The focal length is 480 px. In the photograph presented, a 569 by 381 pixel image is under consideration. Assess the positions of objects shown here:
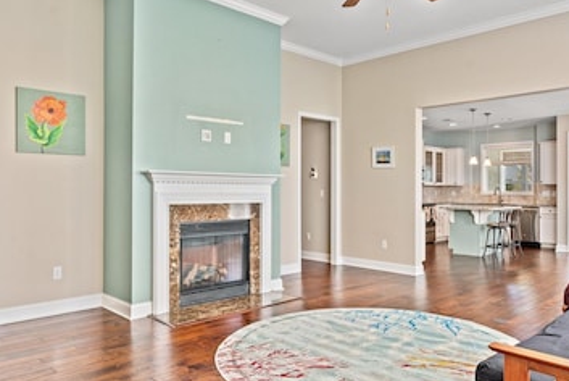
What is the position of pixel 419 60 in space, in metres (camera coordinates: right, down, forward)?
(1.78, -1.69, 6.18)

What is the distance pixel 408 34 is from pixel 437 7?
3.00 ft

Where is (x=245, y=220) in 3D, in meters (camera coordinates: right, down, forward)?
(-0.41, 0.32, 5.19)

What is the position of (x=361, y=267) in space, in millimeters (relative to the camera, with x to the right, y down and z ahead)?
(1126, 1103, 6864)

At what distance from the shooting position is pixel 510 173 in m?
10.7

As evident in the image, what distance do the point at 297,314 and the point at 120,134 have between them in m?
2.34

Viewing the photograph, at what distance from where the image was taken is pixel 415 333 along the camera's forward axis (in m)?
3.80

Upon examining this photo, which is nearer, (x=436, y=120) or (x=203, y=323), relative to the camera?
(x=203, y=323)

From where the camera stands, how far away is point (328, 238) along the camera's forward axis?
24.0 ft

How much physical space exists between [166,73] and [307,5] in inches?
66.1

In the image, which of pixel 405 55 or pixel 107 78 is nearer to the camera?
pixel 107 78

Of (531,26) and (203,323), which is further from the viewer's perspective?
(531,26)

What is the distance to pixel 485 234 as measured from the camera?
818 centimetres

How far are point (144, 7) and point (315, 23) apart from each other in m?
2.05

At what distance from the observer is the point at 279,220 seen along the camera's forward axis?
221 inches

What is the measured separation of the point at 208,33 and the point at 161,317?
2.78 meters

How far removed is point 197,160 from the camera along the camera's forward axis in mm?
4826

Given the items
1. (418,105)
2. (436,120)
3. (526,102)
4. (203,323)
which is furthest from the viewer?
(436,120)

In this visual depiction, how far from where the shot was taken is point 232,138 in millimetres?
5099

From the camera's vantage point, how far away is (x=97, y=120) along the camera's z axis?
186 inches

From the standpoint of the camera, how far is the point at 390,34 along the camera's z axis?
5.93 m

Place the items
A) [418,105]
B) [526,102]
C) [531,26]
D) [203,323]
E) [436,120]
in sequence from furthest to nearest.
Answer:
[436,120] → [526,102] → [418,105] → [531,26] → [203,323]

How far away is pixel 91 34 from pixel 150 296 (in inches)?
101
